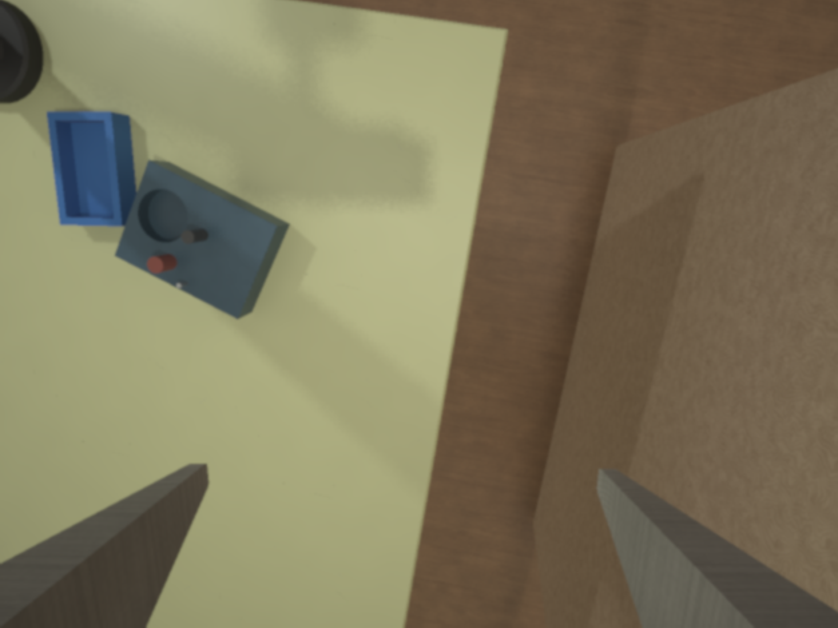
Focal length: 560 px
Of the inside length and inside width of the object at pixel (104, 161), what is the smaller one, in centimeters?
Roughly 5 centimetres.
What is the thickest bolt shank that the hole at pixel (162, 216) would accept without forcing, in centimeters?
Roughly 5 centimetres.
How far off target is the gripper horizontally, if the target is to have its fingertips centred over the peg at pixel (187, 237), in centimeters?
Roughly 23 centimetres.
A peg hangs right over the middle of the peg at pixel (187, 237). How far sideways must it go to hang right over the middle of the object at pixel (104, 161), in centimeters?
Roughly 12 centimetres.
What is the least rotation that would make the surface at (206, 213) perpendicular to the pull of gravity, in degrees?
Roughly 0°.
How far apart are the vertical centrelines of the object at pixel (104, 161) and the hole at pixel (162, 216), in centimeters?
Roughly 8 centimetres.
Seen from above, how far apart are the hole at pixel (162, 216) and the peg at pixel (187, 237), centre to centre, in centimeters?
Roughly 4 centimetres.
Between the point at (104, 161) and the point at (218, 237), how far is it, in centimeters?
Roughly 14 centimetres.
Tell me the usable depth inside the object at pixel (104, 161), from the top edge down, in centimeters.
Roughly 2 centimetres.
